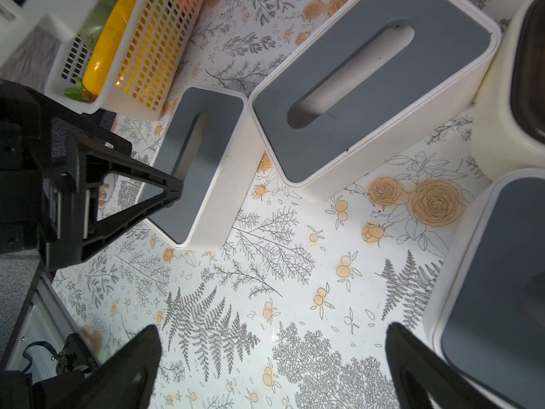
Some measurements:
Q1. Is it the grey lid at 518,335 or the slate-lidded tissue box at 211,121 that's closer to the gripper fingers?
A1. the grey lid

